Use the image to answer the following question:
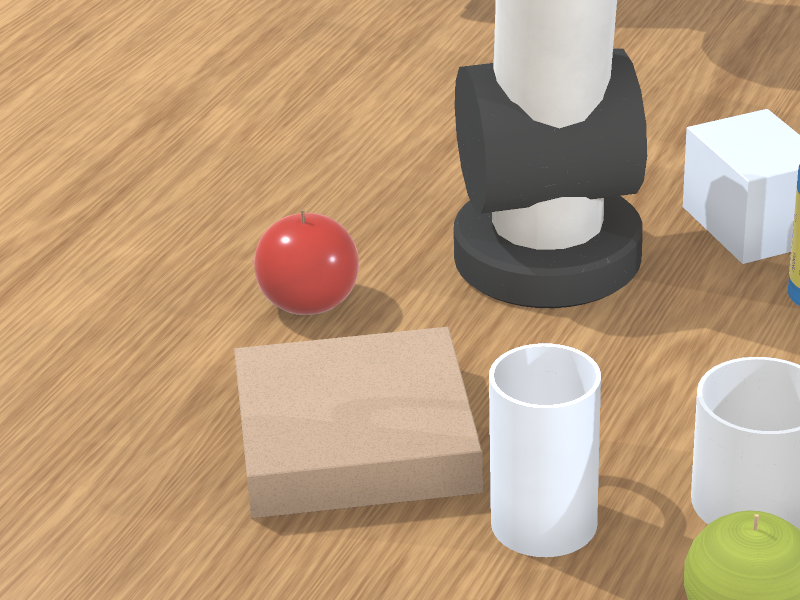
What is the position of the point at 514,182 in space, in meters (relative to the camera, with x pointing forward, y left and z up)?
(1.395, -0.082, 0.084)

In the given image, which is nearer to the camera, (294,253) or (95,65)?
(294,253)

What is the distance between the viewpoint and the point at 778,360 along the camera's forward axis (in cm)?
123.3

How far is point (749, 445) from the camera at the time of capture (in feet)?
3.861

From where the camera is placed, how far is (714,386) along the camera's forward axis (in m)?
1.233

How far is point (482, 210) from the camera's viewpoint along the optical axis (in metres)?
1.421

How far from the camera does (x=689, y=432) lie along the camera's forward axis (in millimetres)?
1311

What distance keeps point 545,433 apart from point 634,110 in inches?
12.97

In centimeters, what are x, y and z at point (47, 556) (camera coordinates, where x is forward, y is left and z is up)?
(122.7, 22.2, -16.2)

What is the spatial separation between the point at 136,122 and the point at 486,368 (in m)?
0.490

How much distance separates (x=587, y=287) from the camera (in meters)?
1.434

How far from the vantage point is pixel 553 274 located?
4.670 feet

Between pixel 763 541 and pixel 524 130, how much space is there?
396 mm

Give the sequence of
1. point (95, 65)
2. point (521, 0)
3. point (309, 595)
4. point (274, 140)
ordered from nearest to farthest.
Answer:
point (309, 595) → point (521, 0) → point (274, 140) → point (95, 65)

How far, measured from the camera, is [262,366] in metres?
1.332

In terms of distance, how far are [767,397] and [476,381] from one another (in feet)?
0.715
